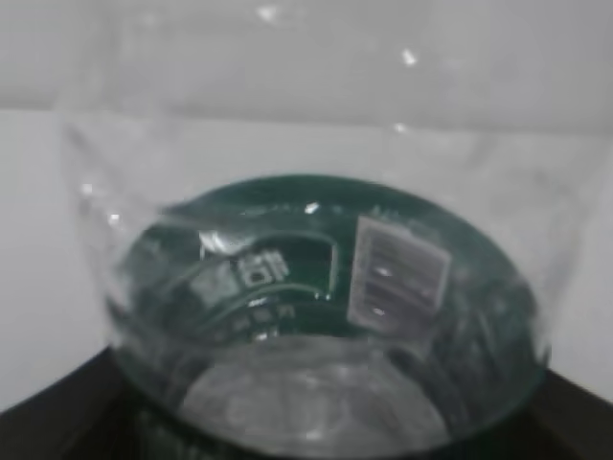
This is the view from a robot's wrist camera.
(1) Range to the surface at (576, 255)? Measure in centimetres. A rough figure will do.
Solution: 20 cm.
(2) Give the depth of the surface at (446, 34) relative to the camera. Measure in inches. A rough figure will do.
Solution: 12 in.
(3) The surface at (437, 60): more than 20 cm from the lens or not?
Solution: Yes.
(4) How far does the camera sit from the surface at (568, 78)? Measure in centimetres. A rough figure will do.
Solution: 32 cm.
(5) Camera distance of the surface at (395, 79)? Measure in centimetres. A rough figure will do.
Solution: 32 cm.
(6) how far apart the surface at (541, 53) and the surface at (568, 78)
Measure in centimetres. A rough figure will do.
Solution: 3 cm.
